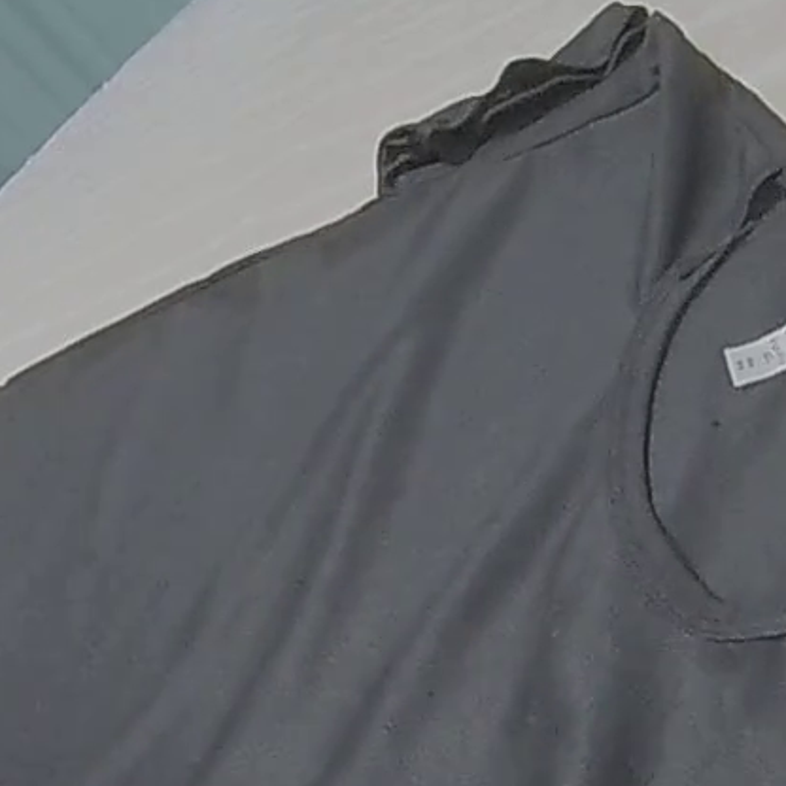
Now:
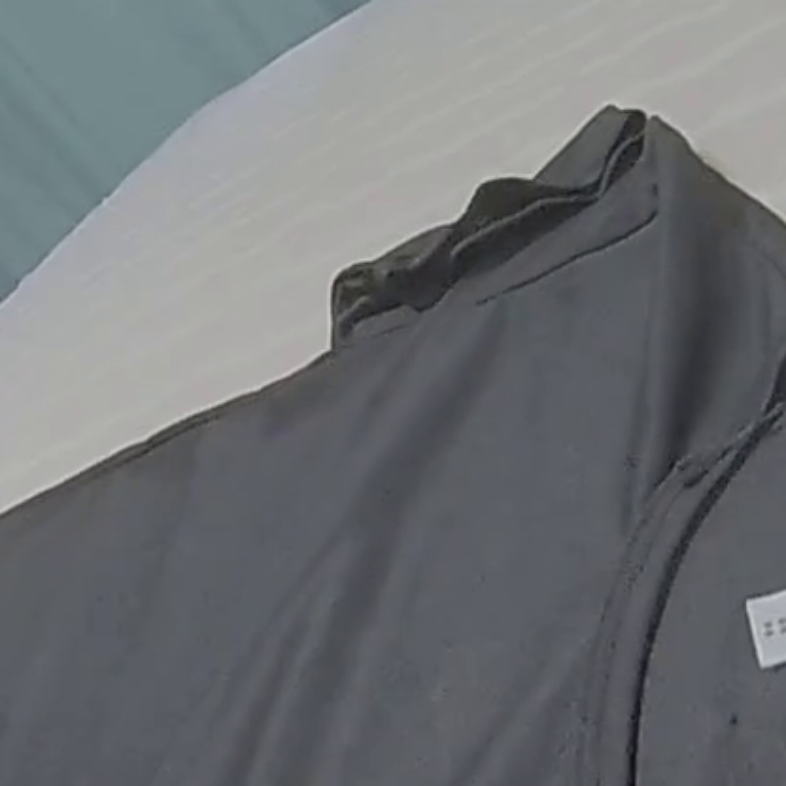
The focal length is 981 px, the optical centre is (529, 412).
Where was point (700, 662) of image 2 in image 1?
[690, 393]
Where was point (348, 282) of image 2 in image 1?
[394, 140]
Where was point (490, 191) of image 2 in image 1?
[515, 69]
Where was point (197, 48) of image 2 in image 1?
out of view
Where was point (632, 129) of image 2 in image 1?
[636, 21]
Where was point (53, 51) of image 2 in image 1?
out of view
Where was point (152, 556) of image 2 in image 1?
[228, 363]
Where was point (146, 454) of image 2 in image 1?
[206, 289]
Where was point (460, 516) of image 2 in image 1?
[504, 311]
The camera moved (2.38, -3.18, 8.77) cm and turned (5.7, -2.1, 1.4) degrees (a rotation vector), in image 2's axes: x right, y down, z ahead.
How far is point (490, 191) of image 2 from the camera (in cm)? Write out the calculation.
Same point in image 1: (515, 69)
Lens distortion: too large to triangulate
Depth ≈ 39.5 cm
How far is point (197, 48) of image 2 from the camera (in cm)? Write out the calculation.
Same point in image 1: out of view, so can't triangulate
Depth ≈ 191.1 cm
